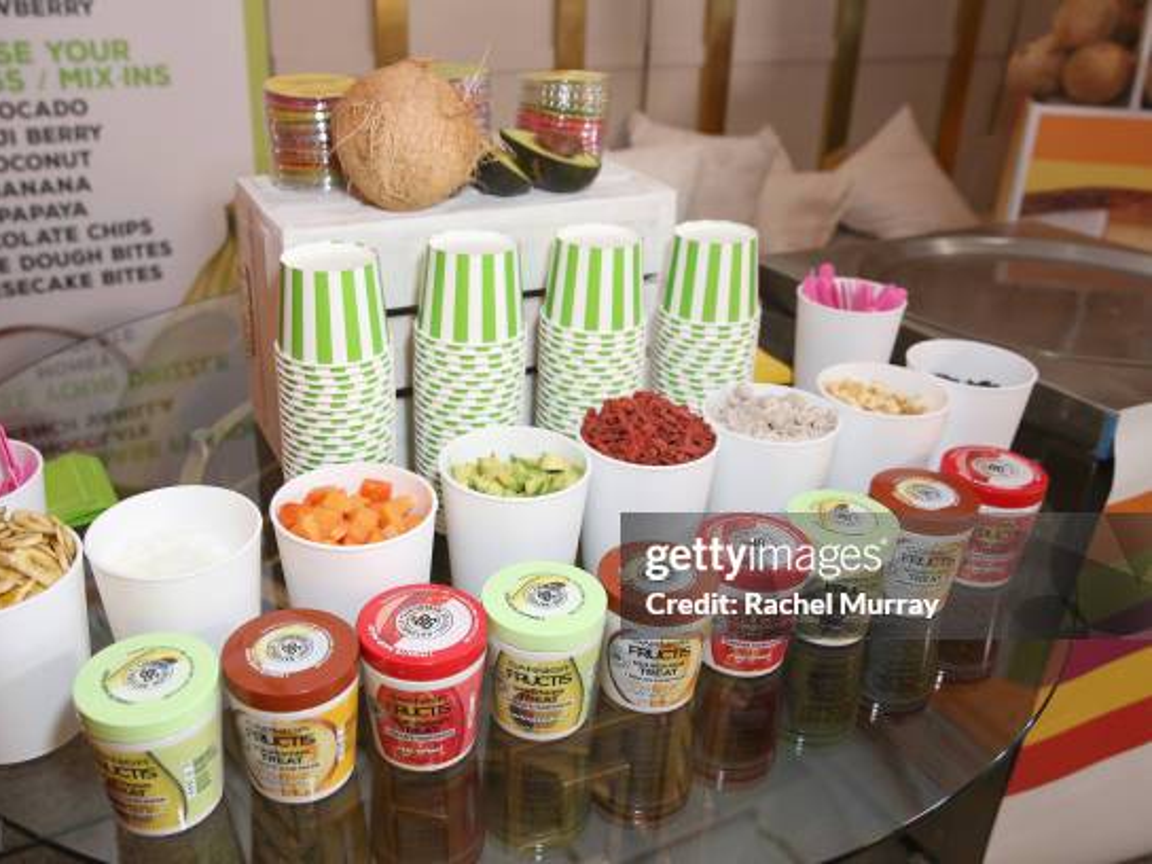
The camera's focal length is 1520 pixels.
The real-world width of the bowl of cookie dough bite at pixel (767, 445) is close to 12.0 cm.
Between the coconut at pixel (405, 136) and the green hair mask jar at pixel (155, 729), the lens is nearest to the green hair mask jar.
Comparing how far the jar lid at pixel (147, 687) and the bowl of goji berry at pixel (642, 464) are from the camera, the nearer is the jar lid.
